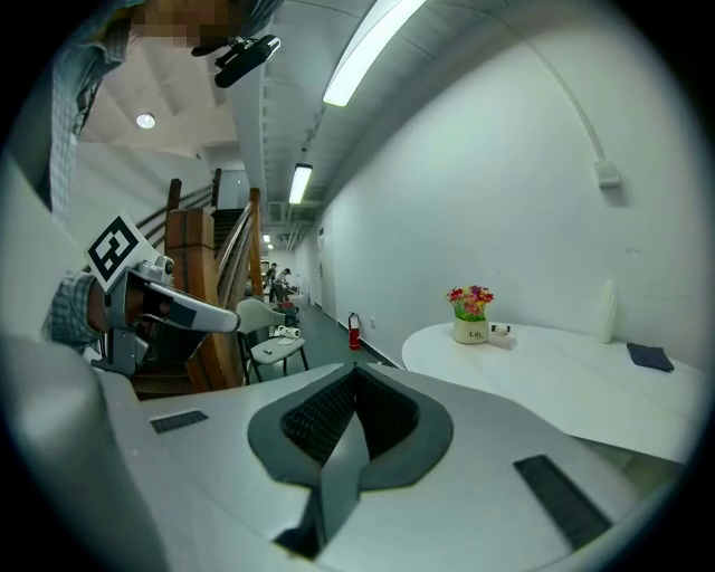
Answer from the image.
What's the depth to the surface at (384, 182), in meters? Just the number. 1.35
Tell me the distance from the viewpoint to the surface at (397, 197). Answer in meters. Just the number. 1.24
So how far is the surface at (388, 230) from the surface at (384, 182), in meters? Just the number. 0.44
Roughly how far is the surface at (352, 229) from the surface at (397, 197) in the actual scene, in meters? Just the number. 0.87
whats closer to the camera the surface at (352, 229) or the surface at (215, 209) surface at (352, 229)
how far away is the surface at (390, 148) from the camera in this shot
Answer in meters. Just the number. 1.21
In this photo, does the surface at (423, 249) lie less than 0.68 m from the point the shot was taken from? no
